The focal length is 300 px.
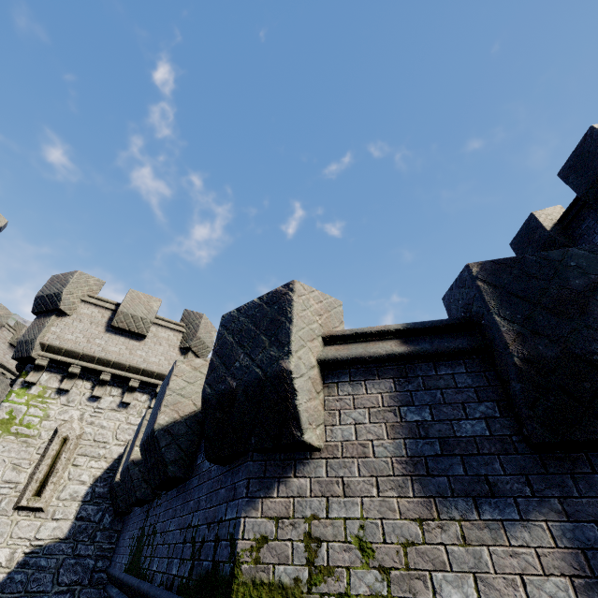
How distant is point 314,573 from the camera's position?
229 centimetres

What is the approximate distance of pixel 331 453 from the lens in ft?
9.24

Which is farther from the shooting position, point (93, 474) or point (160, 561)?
point (93, 474)

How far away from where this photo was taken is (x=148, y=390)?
11.9 metres

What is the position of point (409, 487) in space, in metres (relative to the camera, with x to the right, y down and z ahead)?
(0.93, 1.59, 2.51)

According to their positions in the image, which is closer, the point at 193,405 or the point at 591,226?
the point at 193,405

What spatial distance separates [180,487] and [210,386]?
2579mm

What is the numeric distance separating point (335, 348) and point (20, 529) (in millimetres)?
11049

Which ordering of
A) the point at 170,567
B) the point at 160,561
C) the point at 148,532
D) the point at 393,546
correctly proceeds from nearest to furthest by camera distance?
the point at 393,546, the point at 170,567, the point at 160,561, the point at 148,532

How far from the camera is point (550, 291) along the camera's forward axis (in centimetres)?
289

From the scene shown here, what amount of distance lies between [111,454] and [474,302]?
12.0m

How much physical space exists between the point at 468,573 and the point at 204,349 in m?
12.9

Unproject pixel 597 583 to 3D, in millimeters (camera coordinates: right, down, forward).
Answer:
(1951, 1863, 1944)

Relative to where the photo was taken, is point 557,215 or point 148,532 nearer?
point 148,532

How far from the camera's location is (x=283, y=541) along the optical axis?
2466 mm

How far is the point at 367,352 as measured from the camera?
10.8ft

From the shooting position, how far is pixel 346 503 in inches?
99.9

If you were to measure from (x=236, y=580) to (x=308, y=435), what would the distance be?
3.95 ft

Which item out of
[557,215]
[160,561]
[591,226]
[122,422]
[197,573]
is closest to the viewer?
[197,573]

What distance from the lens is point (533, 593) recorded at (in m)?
1.98

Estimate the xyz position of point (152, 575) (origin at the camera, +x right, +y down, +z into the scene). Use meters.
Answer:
(-2.17, 4.10, 4.42)

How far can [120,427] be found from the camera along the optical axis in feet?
35.2

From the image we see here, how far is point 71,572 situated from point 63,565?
11.7 inches
